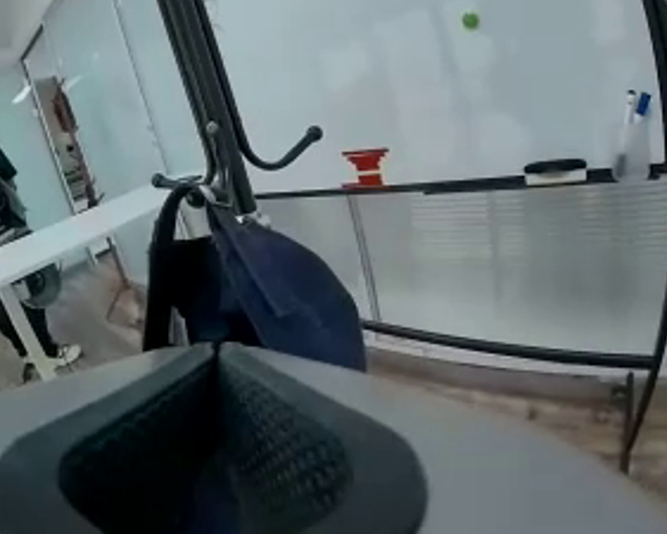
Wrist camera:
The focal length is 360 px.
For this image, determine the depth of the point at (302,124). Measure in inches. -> The depth of the point at (302,124) is 36.1 inches.
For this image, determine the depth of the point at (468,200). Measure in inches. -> The depth of the point at (468,200) is 44.3 inches.
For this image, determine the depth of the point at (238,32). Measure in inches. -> The depth of the point at (238,32) is 33.3 inches.
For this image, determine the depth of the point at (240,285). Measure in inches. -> The depth of the point at (240,285) is 7.5 inches.
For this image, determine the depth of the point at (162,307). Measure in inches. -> The depth of the point at (162,307) is 8.8 inches.
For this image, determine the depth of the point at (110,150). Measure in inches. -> The depth of the point at (110,150) is 80.1 inches.
